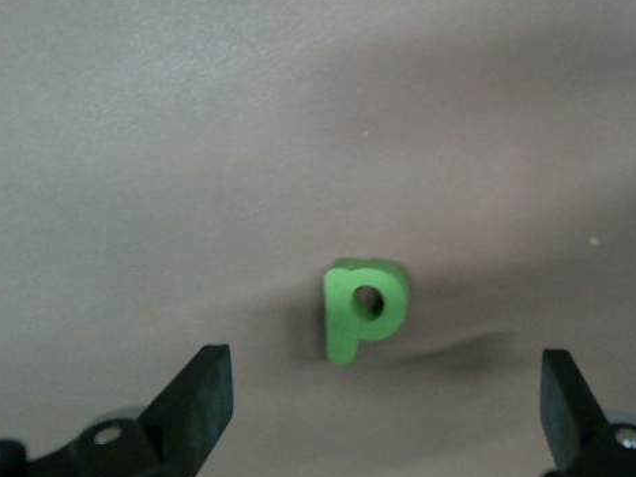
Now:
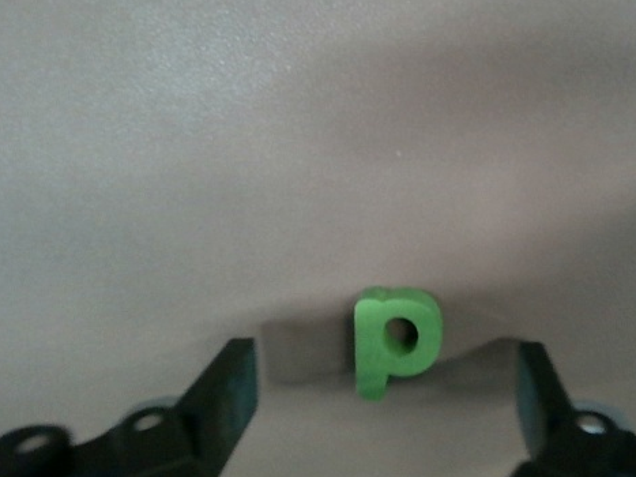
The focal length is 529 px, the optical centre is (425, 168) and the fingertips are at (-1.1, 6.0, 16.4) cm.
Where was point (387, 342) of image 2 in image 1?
[355, 310]
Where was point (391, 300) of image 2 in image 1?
[358, 269]
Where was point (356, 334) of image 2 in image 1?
[326, 303]
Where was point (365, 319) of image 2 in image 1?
[334, 288]
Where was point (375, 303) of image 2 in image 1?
[343, 272]
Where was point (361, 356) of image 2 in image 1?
[331, 323]
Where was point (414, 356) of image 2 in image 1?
[381, 321]
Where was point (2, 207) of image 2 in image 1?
out of view
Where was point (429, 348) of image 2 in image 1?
[394, 314]
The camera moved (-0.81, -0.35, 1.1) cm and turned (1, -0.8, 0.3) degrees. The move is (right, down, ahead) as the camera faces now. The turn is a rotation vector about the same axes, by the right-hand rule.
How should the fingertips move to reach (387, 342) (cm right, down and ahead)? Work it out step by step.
Match in image 1: (355, 310)
Lens distortion: small
With the camera's turn undone = (355, 310) rotated by (-1, 0.8, -0.3) degrees = (363, 320)
Disparity in x = 363 - 387 = -24 px
Pixels from centre = 363 - 425 = -62 px
Depth = (focal length · move right - pixels from centre · move ahead) / disparity = (529 · (-0.81) - (-62) · 1.1) / (-24) = (-428.49 - (-68.2)) / (-24) = -360.29 / (-24) = 15.0 cm
Right of the camera = (x - centre x) · depth / focal length = (387 - 425) · 15.0 / 529 = -1.1 cm
Down from the camera = (y - centre y) · depth / focal length = (342 - 168) · 15.0 / 529 = 4.9 cm
From the fingertips = (right, down, depth) - fingertips = (-1.1, 4.9, 15.0) - (-1.1, 6.0, 16.4) = (0.0, -1.1, -1.4) cm
Between the fingers? maybe
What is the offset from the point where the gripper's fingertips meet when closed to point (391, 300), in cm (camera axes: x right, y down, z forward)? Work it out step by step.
Match in image 1: (358, 269)
Lens distortion: small
With the camera's turn undone = (358, 269) rotated by (-1, 0.8, -0.3) degrees = (366, 279)
Disparity in x = 366 - 391 = -25 px
Pixels from centre = 366 - 425 = -59 px
Depth = (focal length · move right - pixels from centre · move ahead) / disparity = (529 · (-0.81) - (-59) · 1.1) / (-25) = (-428.49 - (-64.9)) / (-25) = -363.59 / (-25) = 14.5 cm
Right of the camera = (x - centre x) · depth / focal length = (391 - 425) · 14.5 / 529 = -0.9 cm
Down from the camera = (y - centre y) · depth / focal length = (300 - 168) · 14.5 / 529 = 3.6 cm
From the fingertips = (right, down, depth) - fingertips = (-0.9, 3.6, 14.5) - (-1.1, 6.0, 16.4) = (0.2, -2.4, -1.9) cm
Between the fingers? no
